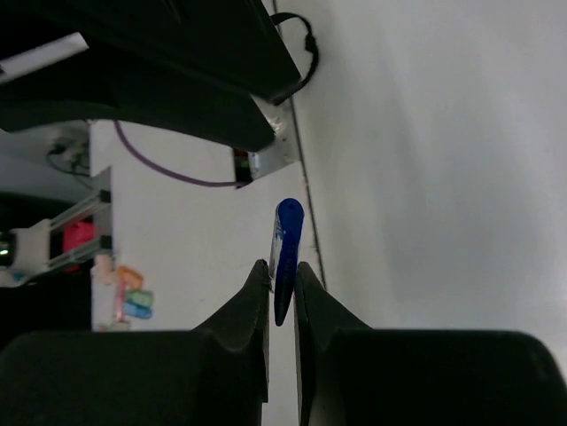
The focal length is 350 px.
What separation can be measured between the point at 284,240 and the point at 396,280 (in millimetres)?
330

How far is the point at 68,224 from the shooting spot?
0.93 m

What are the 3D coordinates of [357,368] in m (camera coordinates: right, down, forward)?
(0.008, 0.019, 0.043)

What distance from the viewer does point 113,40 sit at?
0.319 feet

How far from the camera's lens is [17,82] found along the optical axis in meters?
0.14

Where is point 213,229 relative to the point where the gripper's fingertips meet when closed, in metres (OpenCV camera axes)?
(-0.126, -0.001, 0.442)

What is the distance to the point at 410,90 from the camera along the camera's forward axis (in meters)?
0.43

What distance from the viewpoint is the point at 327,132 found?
48.9 centimetres

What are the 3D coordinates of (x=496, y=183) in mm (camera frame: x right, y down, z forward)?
(215, -35, 359)

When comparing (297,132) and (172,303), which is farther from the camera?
(172,303)

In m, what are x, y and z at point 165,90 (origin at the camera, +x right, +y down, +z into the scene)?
(-0.054, -0.055, 0.151)

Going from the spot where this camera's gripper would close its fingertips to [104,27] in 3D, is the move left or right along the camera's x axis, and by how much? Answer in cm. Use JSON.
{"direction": "left", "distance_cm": 4.8}

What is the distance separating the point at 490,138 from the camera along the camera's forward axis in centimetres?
36.8

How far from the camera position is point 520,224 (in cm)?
34.2

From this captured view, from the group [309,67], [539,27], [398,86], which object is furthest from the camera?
[309,67]

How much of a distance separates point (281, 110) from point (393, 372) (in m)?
0.53

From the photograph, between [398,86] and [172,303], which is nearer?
[398,86]

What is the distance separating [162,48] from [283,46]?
1.35 inches

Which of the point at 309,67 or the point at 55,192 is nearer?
the point at 309,67

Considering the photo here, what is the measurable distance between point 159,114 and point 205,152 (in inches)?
19.61

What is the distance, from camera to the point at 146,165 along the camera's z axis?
29.16 inches

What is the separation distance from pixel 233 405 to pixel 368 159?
1.369 feet

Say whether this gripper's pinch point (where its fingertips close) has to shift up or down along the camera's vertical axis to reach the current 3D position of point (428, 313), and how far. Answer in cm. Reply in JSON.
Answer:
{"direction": "down", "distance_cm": 8.4}

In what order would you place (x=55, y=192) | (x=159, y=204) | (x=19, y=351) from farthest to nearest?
(x=55, y=192)
(x=159, y=204)
(x=19, y=351)

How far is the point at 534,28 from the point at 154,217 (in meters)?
0.66

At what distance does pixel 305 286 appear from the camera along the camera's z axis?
11.1cm

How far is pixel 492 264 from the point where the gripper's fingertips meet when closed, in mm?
293
